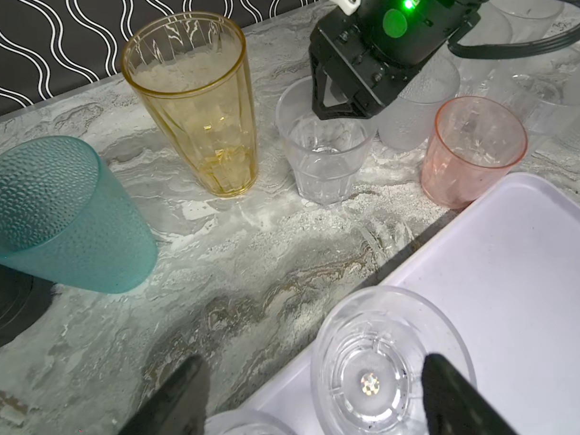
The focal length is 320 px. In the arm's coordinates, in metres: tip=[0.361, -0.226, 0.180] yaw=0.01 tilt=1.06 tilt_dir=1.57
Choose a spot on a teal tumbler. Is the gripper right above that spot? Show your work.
Teal tumbler: pixel (47, 216)
Where the gripper would land: (315, 399)
Offset right in the picture ≈ -0.193 m
Offset up in the picture ≈ 0.102 m
Picture right, in the arm's axes = (cos(yaw), sin(yaw)) = (cos(0.01), sin(0.01)) = (1.000, 0.010)
Picture up, in the arm's axes = (-sin(yaw), cos(yaw)) = (-0.010, 1.000)
Move = offset right × picture right + offset up × picture up = -0.193 × (1.000, 0.010) + 0.102 × (-0.010, 1.000) = (-0.194, 0.100) m
New position = tip + move = (0.361, -0.226) + (-0.194, 0.100) = (0.167, -0.126) m
Distance to move = √((-0.194)² + 0.100²) = 0.218 m
Lined up (within 0.02 m)? 0.218 ≥ 0.02, so no
